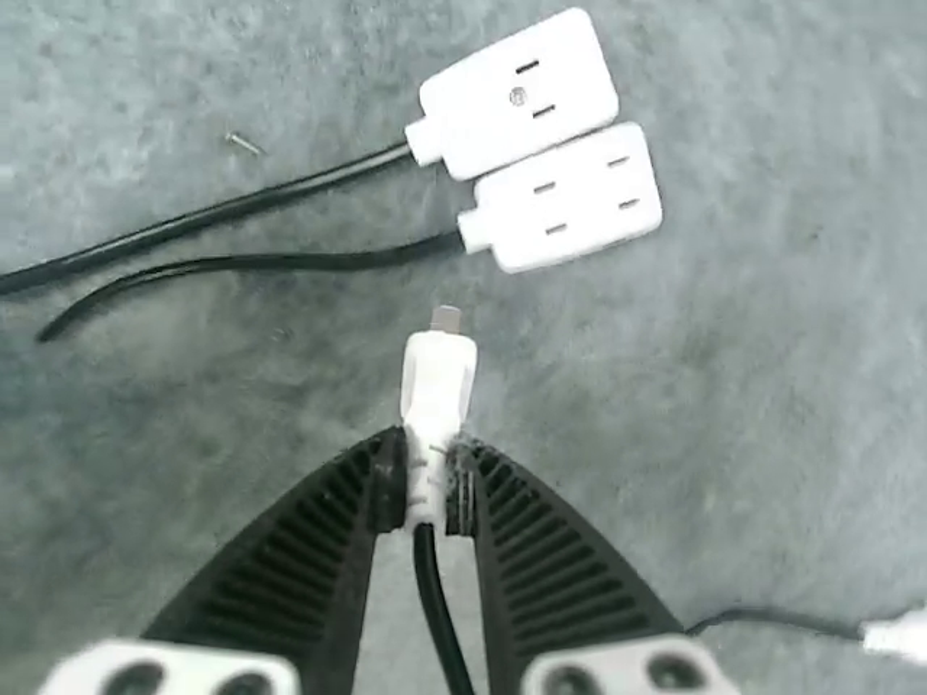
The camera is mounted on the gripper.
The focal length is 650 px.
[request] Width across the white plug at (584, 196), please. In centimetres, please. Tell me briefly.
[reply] Approximately 3.0 cm.
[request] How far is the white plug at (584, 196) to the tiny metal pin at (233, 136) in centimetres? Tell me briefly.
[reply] Estimated: 10.1 cm.
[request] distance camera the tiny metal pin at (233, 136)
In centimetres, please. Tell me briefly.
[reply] Approximately 18.8 cm.
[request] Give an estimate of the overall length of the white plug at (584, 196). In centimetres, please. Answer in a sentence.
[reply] I make the white plug at (584, 196) about 5.7 cm.
